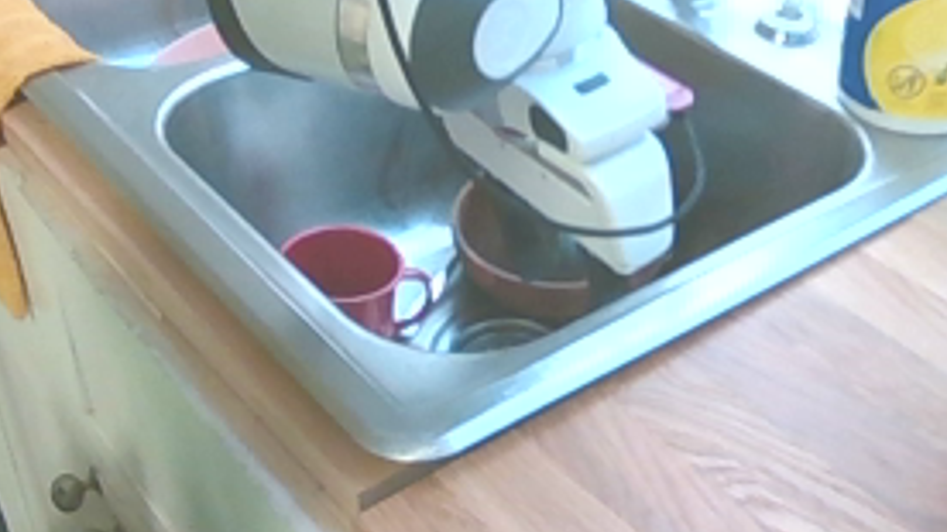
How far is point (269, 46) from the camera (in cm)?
68.7
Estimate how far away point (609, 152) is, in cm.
73.7
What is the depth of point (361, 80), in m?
0.675
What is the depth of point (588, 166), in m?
0.735
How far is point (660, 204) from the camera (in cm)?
75.5
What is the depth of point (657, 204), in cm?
75.4
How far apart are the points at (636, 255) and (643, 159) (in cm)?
5.6
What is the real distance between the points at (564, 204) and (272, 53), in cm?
20.1
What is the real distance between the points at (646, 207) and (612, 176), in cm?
3.1
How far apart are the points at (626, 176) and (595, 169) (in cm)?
1.8
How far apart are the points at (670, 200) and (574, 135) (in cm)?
7.5
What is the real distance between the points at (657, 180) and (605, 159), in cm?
3.4
